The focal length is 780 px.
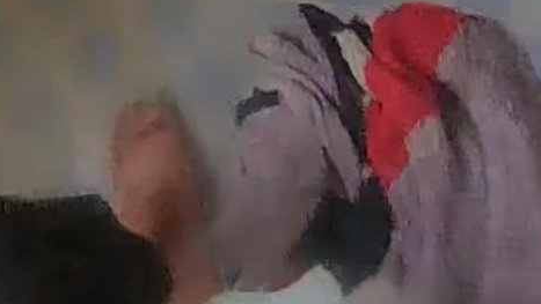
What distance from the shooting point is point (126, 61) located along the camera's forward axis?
1007 millimetres

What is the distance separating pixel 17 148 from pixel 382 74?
0.738 meters

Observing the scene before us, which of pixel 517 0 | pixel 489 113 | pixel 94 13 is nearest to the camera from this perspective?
pixel 489 113

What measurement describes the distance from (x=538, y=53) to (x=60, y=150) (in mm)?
608

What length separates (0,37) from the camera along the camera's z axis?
986mm

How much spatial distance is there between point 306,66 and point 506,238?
13.8 centimetres

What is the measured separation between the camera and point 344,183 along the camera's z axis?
41.7 cm

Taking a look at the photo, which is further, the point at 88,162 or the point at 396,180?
the point at 88,162

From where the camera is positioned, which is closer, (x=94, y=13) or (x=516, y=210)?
(x=516, y=210)

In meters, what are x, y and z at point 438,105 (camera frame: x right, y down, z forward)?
(0.082, -0.023, 0.379)

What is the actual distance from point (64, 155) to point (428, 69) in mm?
732

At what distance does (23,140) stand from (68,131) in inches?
2.32

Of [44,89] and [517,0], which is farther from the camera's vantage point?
[44,89]

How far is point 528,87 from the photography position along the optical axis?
37.6cm

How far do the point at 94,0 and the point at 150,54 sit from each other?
9.7 centimetres

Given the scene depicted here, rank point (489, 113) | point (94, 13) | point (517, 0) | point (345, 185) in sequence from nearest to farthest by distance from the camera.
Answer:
point (489, 113), point (345, 185), point (517, 0), point (94, 13)

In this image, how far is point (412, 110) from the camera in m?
0.383

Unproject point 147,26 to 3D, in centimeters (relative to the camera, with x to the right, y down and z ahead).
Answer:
(-15.6, -16.1, 99.4)

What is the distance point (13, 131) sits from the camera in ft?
3.336

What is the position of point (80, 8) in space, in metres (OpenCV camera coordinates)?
(-0.240, -0.182, 0.990)

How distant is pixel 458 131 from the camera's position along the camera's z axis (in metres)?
0.386

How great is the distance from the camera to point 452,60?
15.12 inches

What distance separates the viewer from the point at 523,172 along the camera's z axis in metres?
0.379
